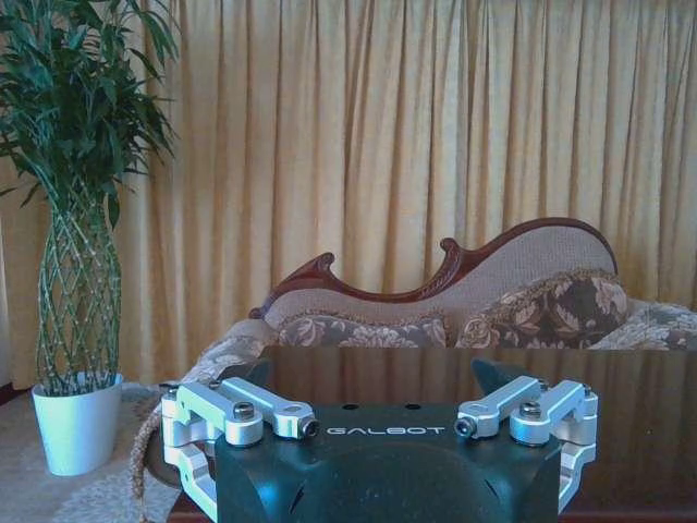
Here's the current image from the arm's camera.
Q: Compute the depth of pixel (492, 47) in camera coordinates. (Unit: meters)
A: 2.418 meters
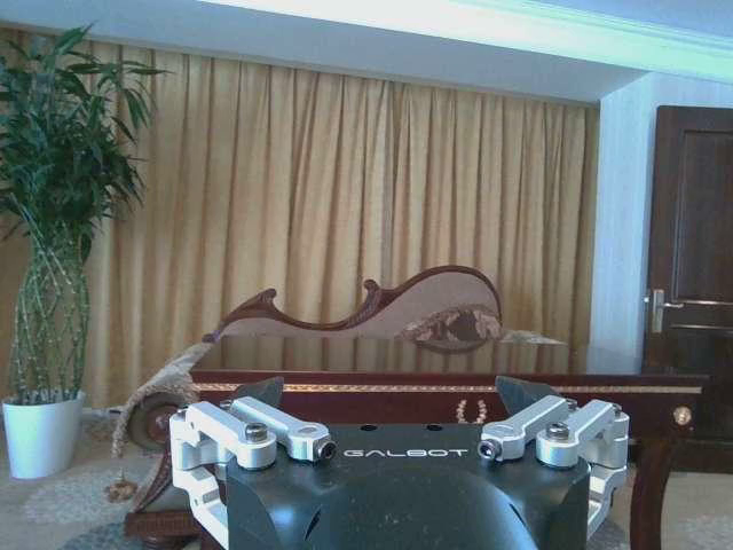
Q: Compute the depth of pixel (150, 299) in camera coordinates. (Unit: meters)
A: 2.855 meters
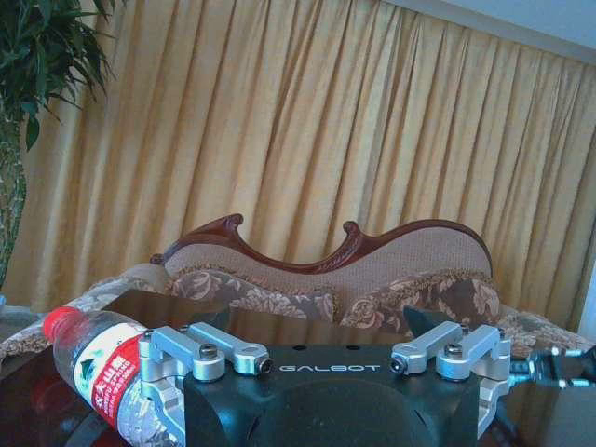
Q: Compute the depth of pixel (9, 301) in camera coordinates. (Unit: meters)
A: 2.110 meters
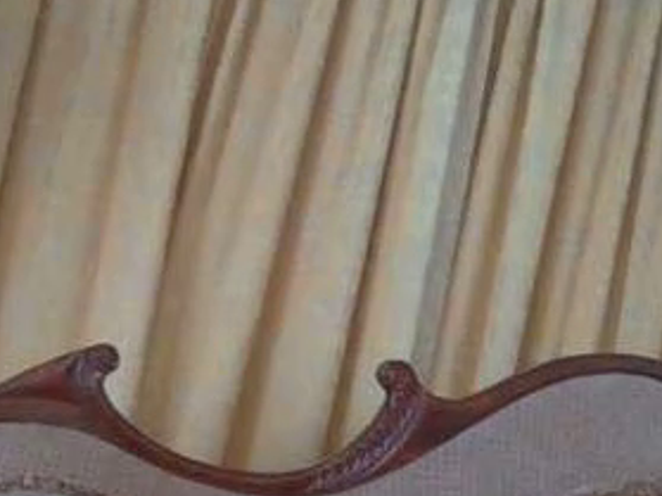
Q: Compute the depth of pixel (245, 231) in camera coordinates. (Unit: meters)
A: 2.291 meters
